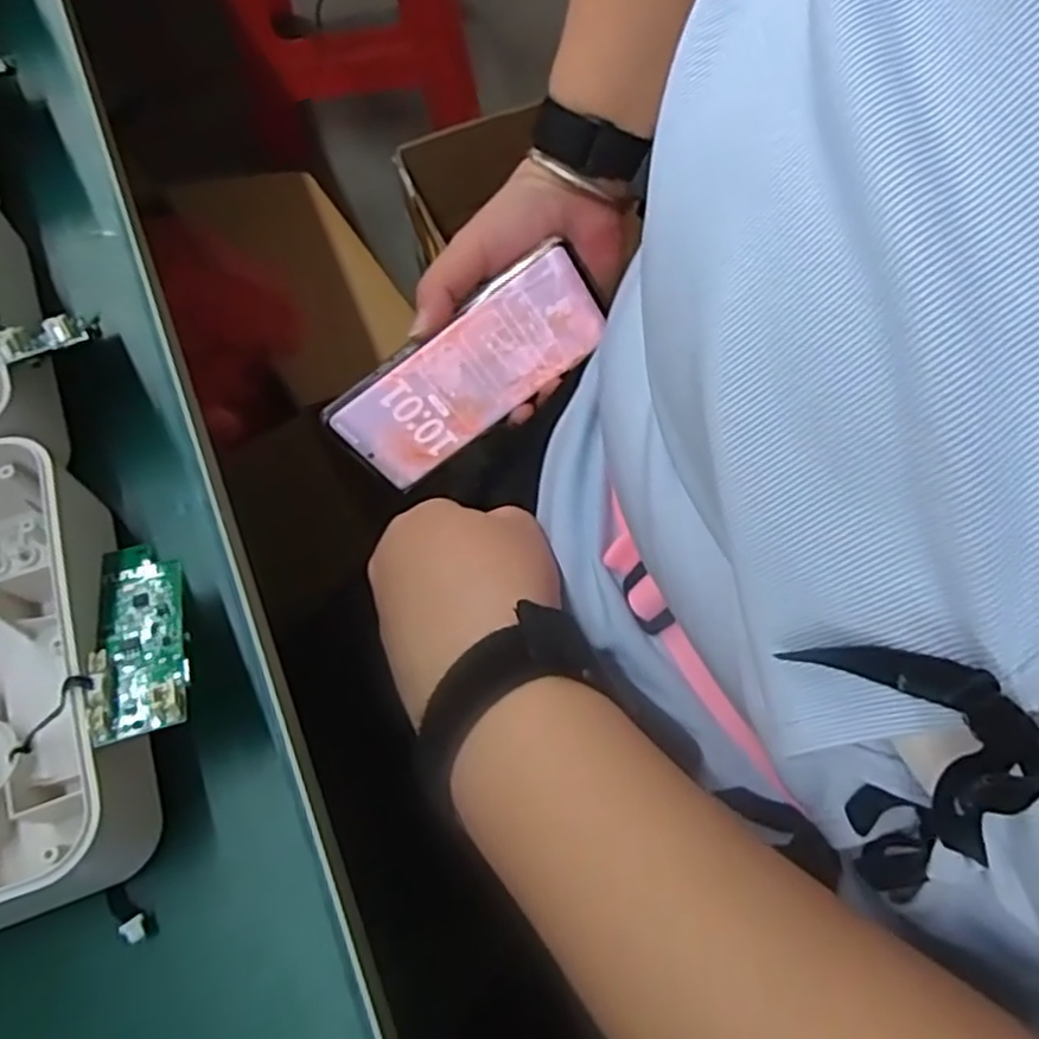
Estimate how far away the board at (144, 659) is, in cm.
21.5
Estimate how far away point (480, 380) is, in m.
0.42
